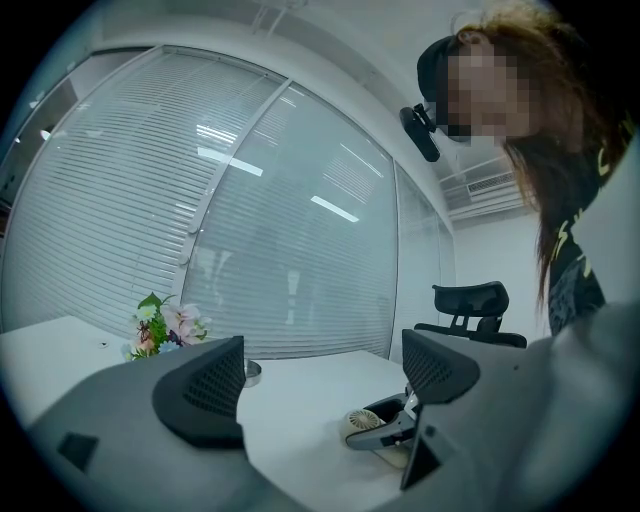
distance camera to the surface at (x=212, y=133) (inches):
17
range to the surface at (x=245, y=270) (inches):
19
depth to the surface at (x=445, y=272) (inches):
69
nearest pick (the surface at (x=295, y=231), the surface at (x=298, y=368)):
surface at (x=298, y=368)
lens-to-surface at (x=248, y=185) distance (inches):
20
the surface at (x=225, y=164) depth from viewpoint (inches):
18
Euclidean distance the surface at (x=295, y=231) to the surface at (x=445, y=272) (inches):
86
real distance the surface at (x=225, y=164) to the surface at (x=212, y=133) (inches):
7
